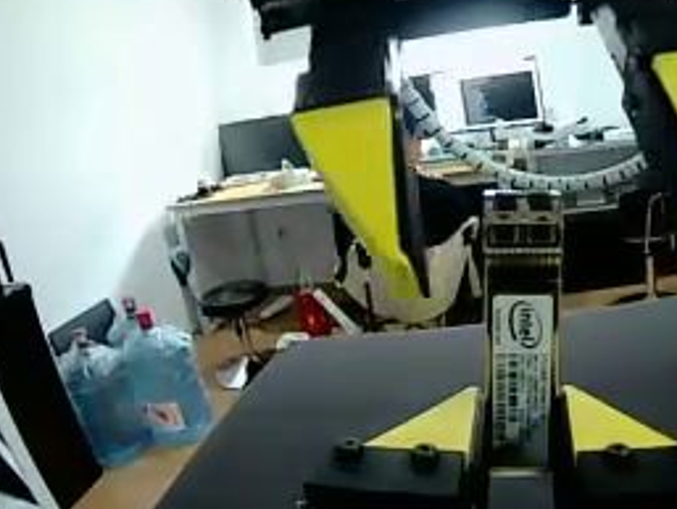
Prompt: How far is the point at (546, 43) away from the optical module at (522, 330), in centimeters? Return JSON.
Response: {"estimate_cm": 297.0}

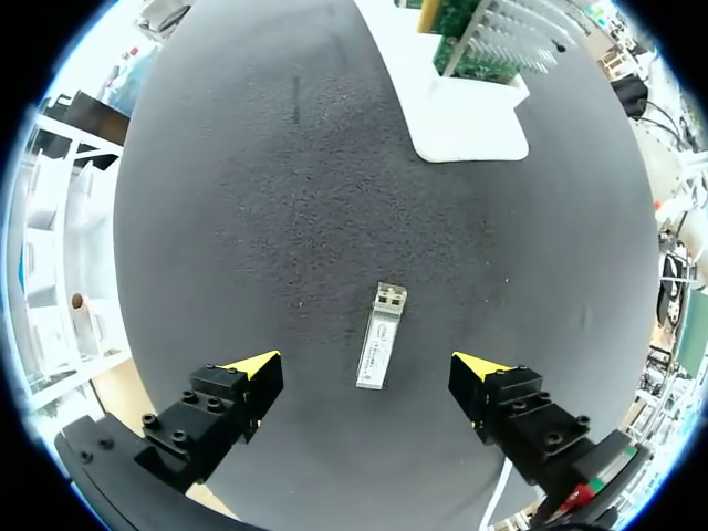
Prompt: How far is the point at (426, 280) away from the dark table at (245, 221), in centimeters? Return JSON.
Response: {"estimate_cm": 10.1}

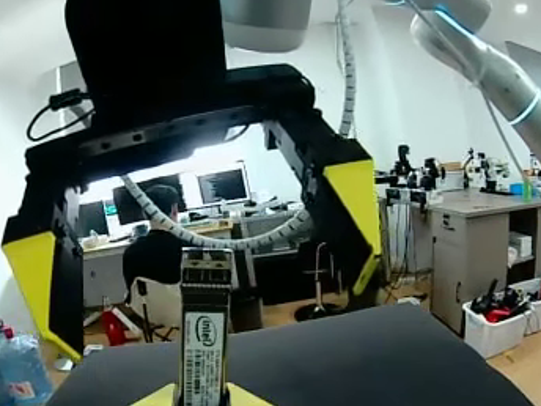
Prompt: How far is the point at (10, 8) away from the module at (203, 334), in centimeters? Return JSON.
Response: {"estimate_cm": 284.6}

